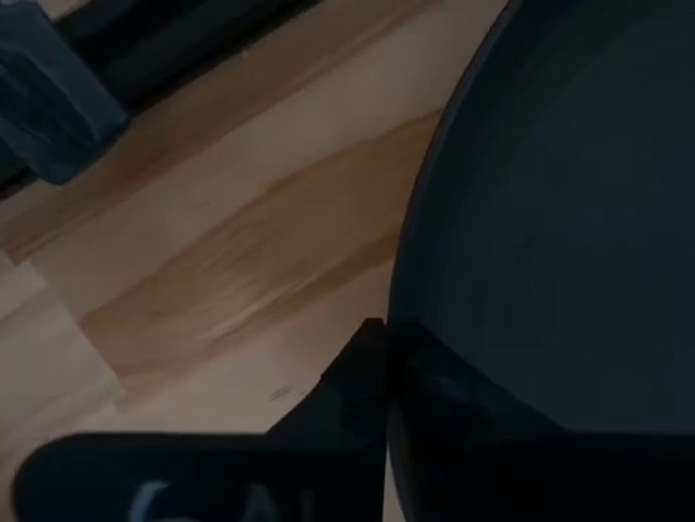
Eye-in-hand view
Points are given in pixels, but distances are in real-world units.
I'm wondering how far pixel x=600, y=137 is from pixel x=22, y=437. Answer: around 17.0 cm
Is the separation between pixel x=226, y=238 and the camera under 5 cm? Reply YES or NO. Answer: NO
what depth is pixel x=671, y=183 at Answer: around 12.0 cm
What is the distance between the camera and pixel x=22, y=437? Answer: around 12.6 cm
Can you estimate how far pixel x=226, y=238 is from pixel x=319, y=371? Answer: around 4.4 cm
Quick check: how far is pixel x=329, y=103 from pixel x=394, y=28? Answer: around 2.4 cm
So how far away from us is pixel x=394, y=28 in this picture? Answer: around 11.6 cm
